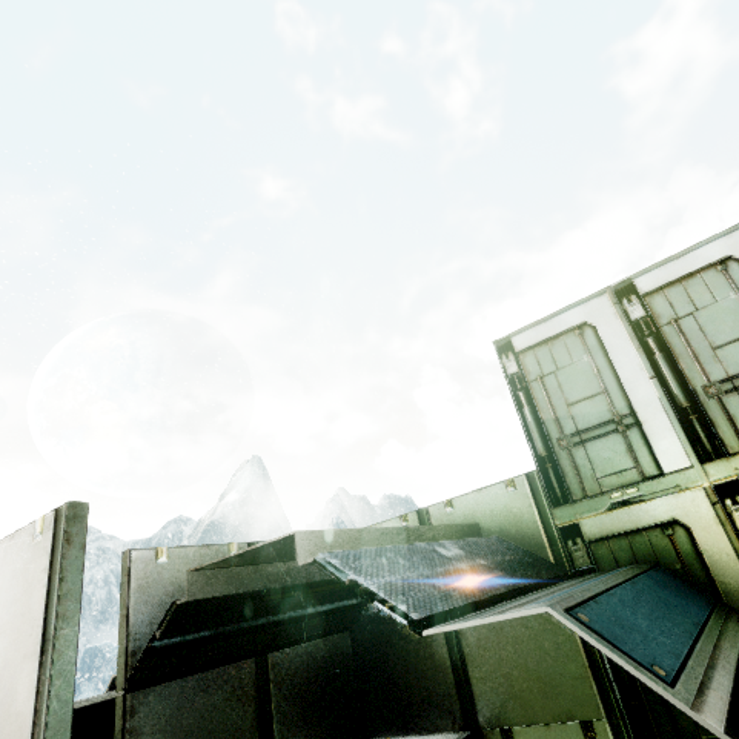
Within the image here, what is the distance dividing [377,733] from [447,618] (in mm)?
4864

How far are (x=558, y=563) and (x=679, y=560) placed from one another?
134 cm

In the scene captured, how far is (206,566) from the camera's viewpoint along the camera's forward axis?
495 centimetres

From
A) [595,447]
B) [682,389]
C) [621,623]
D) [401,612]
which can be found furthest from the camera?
[595,447]

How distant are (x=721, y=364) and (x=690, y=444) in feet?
3.24

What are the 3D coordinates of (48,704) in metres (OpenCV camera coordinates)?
(-1.94, 2.03, 3.26)

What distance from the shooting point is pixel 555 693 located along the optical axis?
5869mm

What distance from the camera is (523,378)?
6.95 m

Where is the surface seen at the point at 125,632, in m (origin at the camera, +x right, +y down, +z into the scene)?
(-2.51, 2.70, 5.44)

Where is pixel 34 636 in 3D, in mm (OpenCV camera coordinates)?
(-2235, 1781, 3563)

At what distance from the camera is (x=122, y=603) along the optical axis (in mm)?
5601

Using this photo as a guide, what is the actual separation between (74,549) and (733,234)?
24.1 feet

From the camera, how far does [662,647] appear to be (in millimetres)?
3057

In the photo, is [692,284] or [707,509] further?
[692,284]

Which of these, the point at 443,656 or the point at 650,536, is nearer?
the point at 650,536

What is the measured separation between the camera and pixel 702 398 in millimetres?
5518

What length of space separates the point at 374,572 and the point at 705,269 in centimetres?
526

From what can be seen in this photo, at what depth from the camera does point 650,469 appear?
5715 mm

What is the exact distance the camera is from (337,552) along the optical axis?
422 centimetres

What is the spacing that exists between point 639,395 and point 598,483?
3.92ft

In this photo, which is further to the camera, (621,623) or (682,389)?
(682,389)

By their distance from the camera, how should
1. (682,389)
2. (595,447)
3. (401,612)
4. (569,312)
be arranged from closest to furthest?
(401,612) → (682,389) → (595,447) → (569,312)

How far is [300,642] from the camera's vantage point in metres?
6.99
